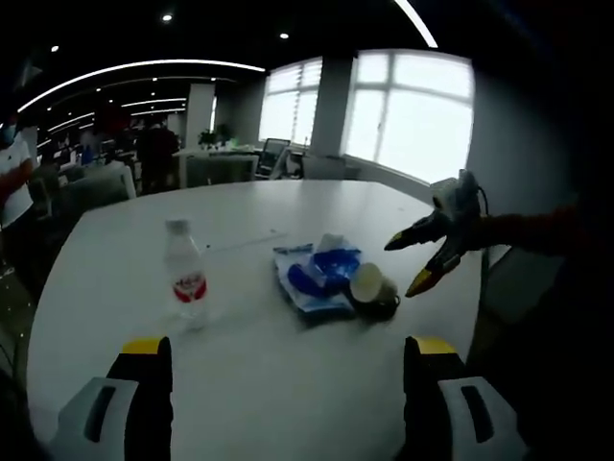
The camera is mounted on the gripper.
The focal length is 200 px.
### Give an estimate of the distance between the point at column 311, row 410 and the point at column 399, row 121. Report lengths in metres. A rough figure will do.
The segment joining the point at column 311, row 410 and the point at column 399, row 121 has a length of 2.59 metres.

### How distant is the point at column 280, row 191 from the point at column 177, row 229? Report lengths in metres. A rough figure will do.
The estimated distance from the point at column 280, row 191 to the point at column 177, row 229 is 0.68 metres.

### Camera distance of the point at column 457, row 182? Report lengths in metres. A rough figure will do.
The distance between the lens and the point at column 457, row 182 is 0.23 metres.

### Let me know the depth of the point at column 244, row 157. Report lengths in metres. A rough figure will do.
The point at column 244, row 157 is at a depth of 1.14 metres.

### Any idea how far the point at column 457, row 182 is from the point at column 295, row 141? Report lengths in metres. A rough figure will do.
The 3D distance between the point at column 457, row 182 and the point at column 295, row 141 comes to 3.50 metres.

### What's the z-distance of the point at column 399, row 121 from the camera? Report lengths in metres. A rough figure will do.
From the lens, the point at column 399, row 121 is about 1.85 metres away.

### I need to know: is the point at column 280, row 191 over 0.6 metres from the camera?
Yes.

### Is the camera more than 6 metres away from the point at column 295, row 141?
No.

